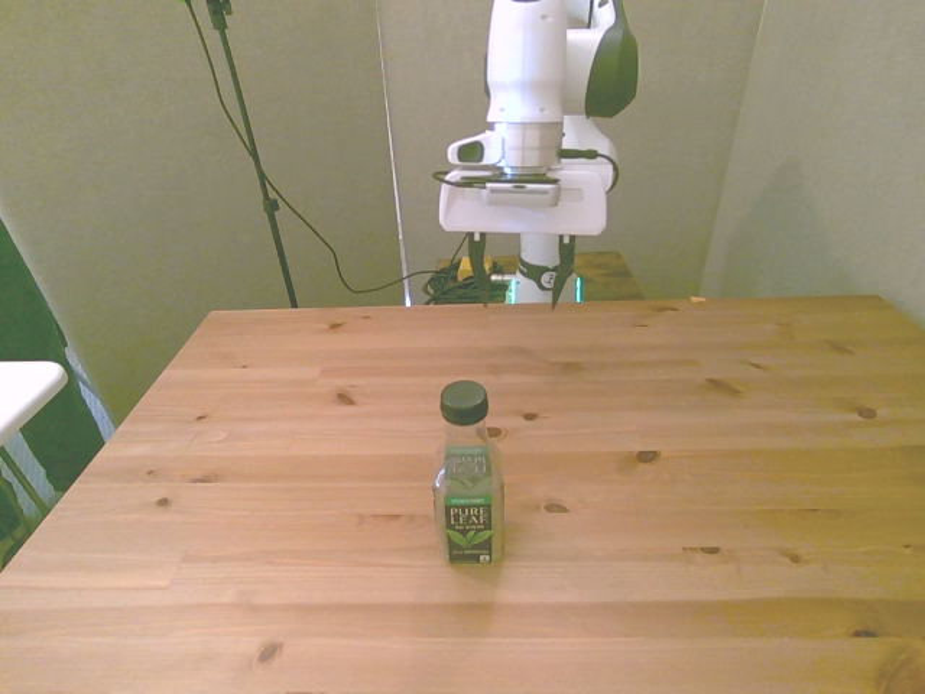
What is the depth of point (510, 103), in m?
0.612
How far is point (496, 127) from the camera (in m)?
0.630
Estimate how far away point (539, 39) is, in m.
0.582
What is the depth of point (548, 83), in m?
0.600
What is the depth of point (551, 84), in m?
0.603
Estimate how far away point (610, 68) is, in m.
0.649
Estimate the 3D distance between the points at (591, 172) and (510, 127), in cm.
10.7
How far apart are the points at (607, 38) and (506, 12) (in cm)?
14.3
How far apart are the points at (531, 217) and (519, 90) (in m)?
0.141
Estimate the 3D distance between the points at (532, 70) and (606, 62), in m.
0.115
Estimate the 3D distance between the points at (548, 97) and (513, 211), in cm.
13.0
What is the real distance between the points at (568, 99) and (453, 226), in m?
0.204
